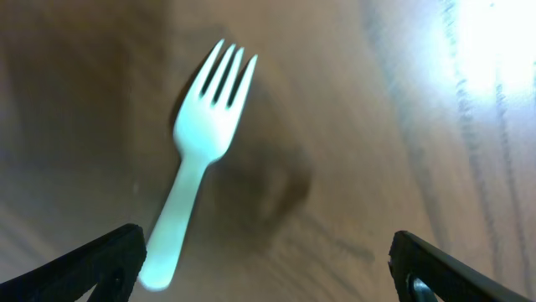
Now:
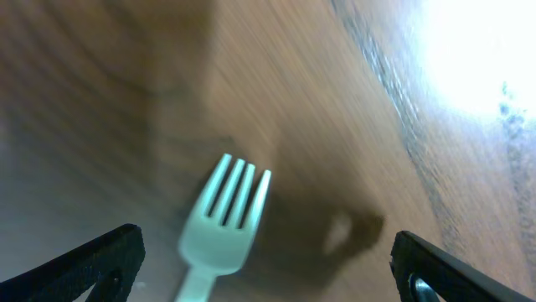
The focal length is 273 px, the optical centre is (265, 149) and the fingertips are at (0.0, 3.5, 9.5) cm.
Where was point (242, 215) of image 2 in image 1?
[231, 96]
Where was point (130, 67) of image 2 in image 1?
out of view
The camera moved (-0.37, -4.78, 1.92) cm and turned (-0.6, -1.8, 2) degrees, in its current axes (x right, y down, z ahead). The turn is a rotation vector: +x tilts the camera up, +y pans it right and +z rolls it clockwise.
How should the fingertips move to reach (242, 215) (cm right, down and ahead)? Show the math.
Same point in image 1: (231, 96)
Lens distortion: small
Without the rotation = (231, 96) rotated by (0.6, 1.8, -2) degrees = (238, 94)
Shift in y = 94 - 215 = -121 px
Pixels from centre = 94 - 149 = -55 px
Depth = (focal length × move down - pixels from centre × move ahead) / shift = (273 × (-4.78) - (-55) × 1.92) / (-121) = (-1304.94 - (-105.6)) / (-121) = -1199.34 / (-121) = 9.9 cm
Right of the camera = (x - centre x) × depth / focal length = (242 - 265) × 9.9 / 273 = -0.8 cm
Down from the camera = (y - centre y) × depth / focal length = (215 - 149) × 9.9 / 273 = 2.4 cm
Offset = (right, down, depth) - fingertips = (-0.8, 2.4, 9.9) - (0.0, 3.5, 9.5) = (-0.8, -1.1, 0.4) cm
Between the fingers? maybe
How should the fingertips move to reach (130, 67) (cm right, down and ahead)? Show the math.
Same point in image 1: out of view, so can't triangulate
Depth ≈ 8.6 cm
Right of the camera = (x - centre x) × depth / focal length = (130 - 265) × 8.6 / 273 = -4.3 cm
Down from the camera = (y - centre y) × depth / focal length = (67 - 149) × 8.6 / 273 = -2.6 cm
Offset = (right, down, depth) - fingertips = (-4.3, -2.6, 8.6) - (0.0, 3.5, 9.5) = (-4.3, -6.1, -0.9) cm
Between the fingers? no
